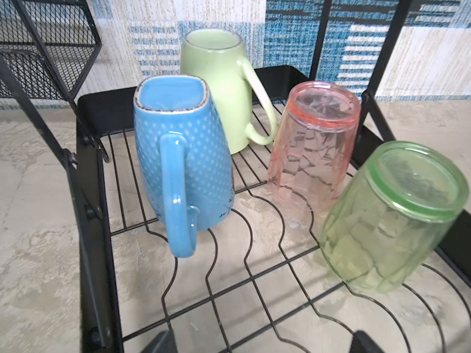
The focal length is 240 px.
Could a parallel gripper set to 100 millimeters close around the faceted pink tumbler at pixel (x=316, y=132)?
Yes
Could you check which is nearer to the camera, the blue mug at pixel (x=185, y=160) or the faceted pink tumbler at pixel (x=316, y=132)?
That's the blue mug.
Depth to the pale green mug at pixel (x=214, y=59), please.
217 millimeters.
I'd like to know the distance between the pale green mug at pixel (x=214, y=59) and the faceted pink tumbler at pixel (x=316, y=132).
It's about 114 millimeters.
